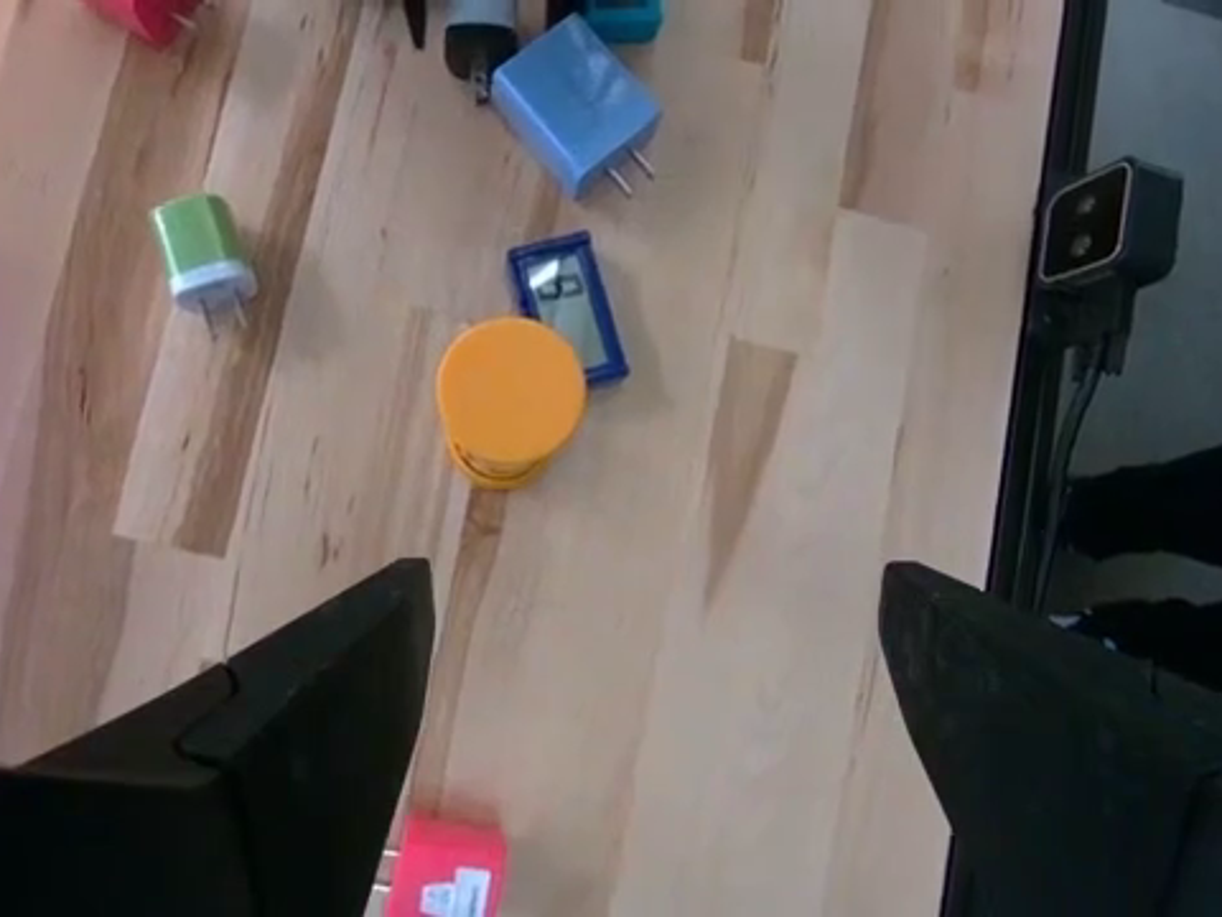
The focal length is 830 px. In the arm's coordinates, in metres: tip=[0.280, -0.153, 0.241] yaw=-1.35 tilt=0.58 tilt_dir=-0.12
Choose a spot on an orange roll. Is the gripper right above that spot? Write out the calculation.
Orange roll: pixel (510, 403)
Going straight down, the gripper lands at: (486, 623)
Offset right in the image ≈ -0.004 m
Offset up in the image ≈ 0.062 m
Image right, in the arm's axes = (cos(yaw), sin(yaw)) = (cos(-1.35), sin(-1.35)) = (0.219, -0.976)
Image up, in the arm's axes = (-sin(yaw), cos(yaw)) = (0.976, 0.219)
Move = offset right * image right + offset up * image up = -0.004 * (0.219, -0.976) + 0.062 * (0.976, 0.219) = (0.060, 0.017) m
New position = tip + move = (0.280, -0.153) + (0.060, 0.017) = (0.340, -0.136) m
Length of the move = sqrt(0.060^2 + 0.017^2) = 0.062 m
Lined up (within 0.02 m)? 0.062 >= 0.02, so no
